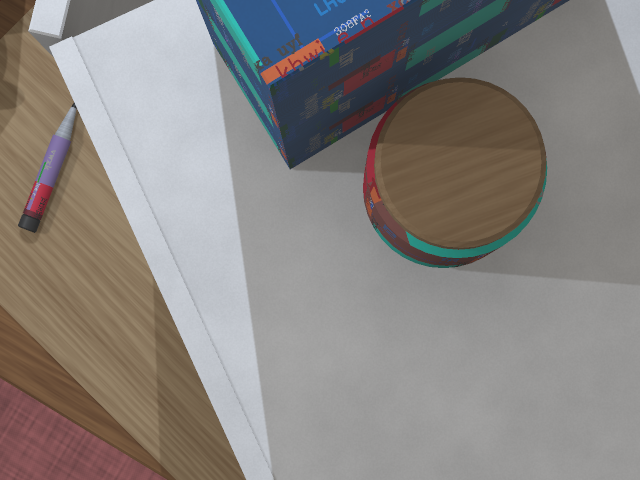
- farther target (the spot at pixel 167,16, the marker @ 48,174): the marker @ 48,174
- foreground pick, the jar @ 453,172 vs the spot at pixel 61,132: the jar @ 453,172
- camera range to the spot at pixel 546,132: 68.6cm
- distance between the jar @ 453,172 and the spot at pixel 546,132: 11.5cm
